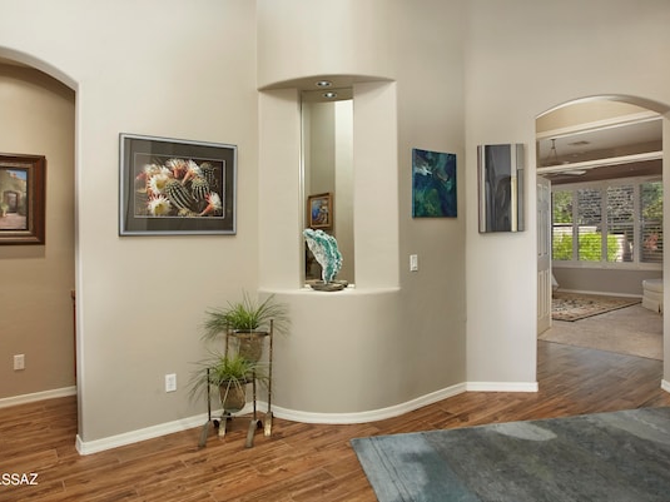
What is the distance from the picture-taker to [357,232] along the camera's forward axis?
11.8 ft

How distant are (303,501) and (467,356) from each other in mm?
2164

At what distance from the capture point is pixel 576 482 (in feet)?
8.13

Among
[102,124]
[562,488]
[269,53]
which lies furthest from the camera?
[269,53]

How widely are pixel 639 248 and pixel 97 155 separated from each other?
996 centimetres

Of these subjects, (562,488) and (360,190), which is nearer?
(562,488)

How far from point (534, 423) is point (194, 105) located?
3263 millimetres

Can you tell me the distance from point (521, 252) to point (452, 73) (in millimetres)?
1593

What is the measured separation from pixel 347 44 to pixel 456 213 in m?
1.59

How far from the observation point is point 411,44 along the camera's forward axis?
140 inches

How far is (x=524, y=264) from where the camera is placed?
3.88 metres

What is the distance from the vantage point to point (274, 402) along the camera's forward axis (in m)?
3.49

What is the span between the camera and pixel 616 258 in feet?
31.6

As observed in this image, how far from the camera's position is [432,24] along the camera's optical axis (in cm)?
369

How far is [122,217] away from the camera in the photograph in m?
2.99

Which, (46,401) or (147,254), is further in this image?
(46,401)

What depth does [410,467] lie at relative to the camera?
8.64 ft

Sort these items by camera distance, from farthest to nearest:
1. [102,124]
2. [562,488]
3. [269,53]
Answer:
1. [269,53]
2. [102,124]
3. [562,488]

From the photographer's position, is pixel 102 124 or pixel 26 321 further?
pixel 26 321

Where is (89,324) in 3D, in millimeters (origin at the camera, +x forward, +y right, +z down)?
(2901, -1528, 460)

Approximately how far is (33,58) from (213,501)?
106 inches

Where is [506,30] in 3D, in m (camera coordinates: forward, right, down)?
(3.92, 1.45, -1.86)

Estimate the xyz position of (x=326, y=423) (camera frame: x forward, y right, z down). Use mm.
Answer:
(3303, -62, 1228)
